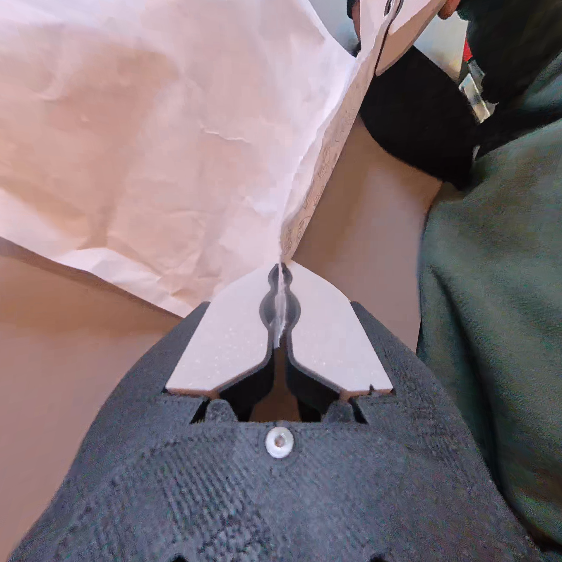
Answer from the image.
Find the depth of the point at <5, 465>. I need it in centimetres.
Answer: about 9.0 centimetres
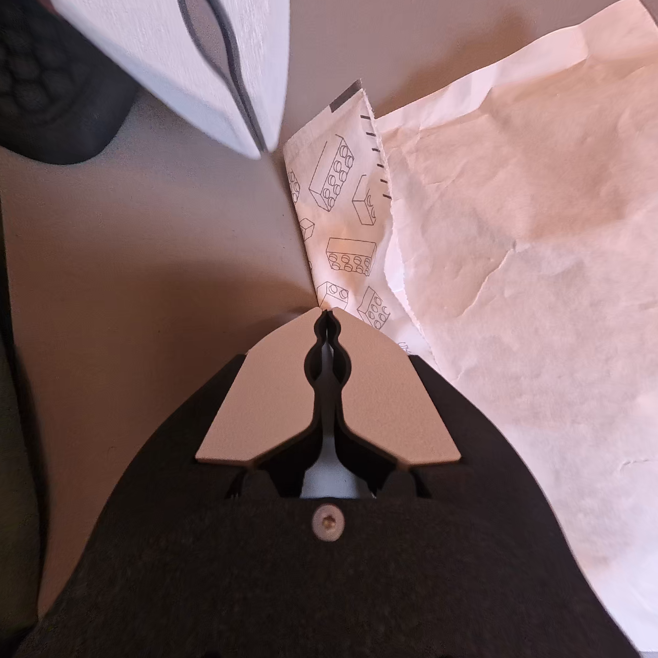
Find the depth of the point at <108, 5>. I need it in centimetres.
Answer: about 6.4 centimetres
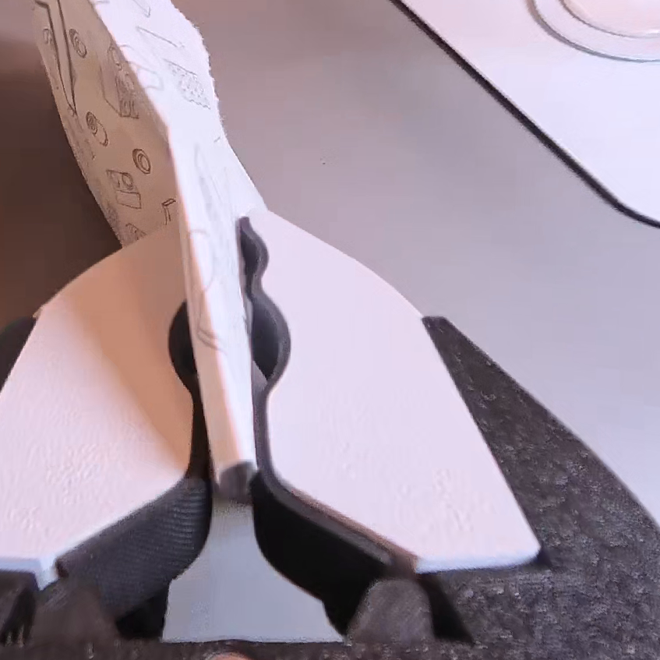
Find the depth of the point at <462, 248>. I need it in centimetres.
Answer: about 24.8 centimetres
